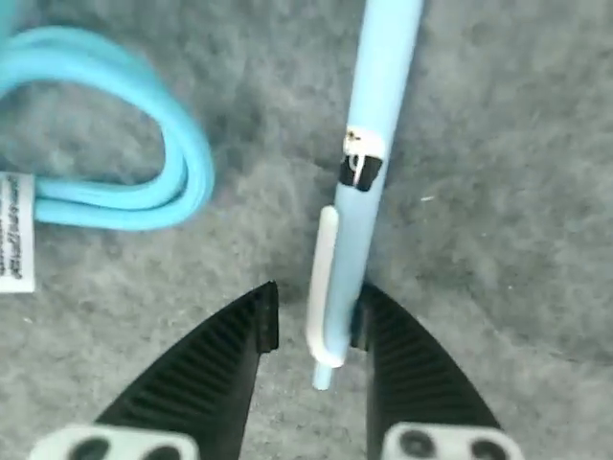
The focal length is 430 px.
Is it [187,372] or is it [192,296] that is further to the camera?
[192,296]

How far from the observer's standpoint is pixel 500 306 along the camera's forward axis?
0.127 metres

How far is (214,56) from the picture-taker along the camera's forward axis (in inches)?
3.94

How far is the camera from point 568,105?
104 mm

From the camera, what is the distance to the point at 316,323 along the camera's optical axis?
0.410 feet

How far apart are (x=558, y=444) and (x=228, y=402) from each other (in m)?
0.125

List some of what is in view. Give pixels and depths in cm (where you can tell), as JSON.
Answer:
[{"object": "slim plastic pen", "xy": [383, 78], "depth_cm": 9.6}, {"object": "looped cord", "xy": [192, 154]}]

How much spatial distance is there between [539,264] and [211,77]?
10.0 cm

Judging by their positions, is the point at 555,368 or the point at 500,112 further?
the point at 555,368

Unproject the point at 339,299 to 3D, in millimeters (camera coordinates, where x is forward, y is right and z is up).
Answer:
(121, 7, -19)

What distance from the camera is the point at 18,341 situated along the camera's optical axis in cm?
13.5

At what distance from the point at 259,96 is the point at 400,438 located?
0.079m

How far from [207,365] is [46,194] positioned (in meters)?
0.061

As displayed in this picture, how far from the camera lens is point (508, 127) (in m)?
0.106

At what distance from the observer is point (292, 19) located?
97 millimetres

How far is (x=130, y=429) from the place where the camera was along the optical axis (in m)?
0.076

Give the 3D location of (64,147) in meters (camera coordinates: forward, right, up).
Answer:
(0.109, -0.063, 0.021)

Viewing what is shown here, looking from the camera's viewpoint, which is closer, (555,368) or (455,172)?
(455,172)
